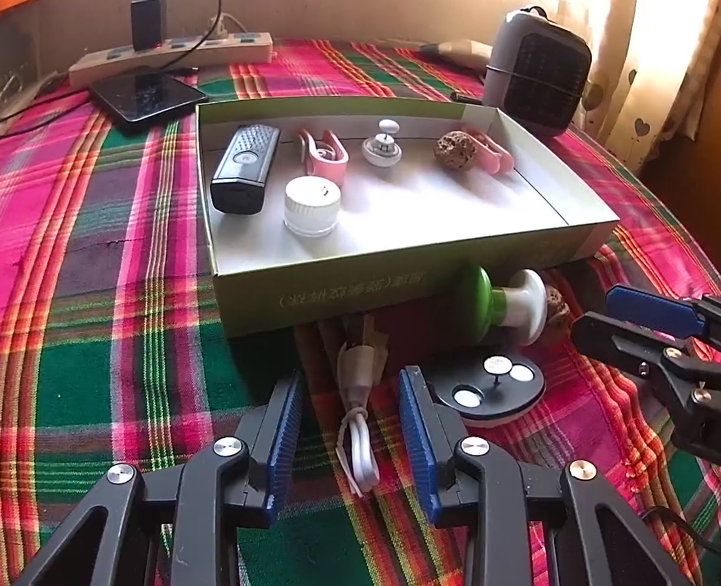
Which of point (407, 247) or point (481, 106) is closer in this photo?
point (407, 247)

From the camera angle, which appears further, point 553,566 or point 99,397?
point 99,397

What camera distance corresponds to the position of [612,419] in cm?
13.9

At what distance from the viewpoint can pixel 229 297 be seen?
11.4 cm

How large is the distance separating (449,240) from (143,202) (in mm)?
163

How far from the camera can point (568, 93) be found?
0.998 feet

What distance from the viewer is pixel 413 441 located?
9.1 centimetres

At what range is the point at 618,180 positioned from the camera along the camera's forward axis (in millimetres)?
345

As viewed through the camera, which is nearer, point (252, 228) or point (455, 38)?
point (252, 228)

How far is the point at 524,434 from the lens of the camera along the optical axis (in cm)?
13.1

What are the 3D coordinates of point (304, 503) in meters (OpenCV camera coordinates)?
(-0.018, 0.068, 0.103)

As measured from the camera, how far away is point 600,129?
1.571ft

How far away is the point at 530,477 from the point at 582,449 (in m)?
0.085

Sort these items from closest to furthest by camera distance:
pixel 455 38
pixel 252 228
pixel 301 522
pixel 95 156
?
pixel 301 522
pixel 252 228
pixel 95 156
pixel 455 38

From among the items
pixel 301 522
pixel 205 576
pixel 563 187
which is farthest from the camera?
pixel 563 187

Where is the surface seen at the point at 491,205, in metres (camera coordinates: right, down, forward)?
(0.088, -0.058, 0.228)

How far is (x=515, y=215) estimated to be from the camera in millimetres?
227

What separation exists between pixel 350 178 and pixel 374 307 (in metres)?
0.097

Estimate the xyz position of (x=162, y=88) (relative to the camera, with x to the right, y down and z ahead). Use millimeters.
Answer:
(-177, -183, 254)

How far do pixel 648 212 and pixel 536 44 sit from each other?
8.81 inches

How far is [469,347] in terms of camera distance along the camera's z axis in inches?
5.62

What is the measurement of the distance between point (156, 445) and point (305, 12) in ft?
1.977

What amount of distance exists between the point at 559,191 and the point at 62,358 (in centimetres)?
31.7
